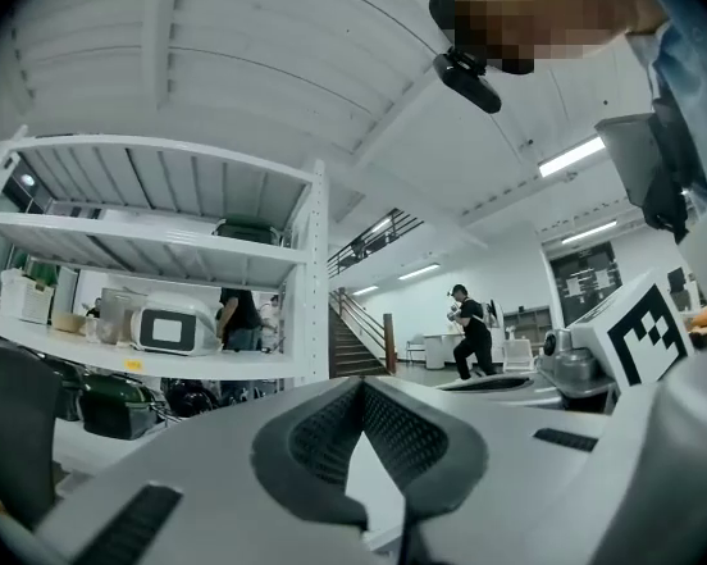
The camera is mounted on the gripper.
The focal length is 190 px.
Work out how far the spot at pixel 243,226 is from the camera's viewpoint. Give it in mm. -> 810mm
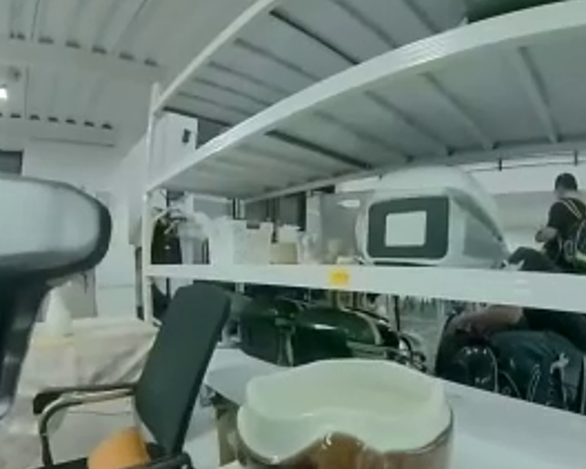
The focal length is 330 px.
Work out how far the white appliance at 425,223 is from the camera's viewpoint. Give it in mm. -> 702mm
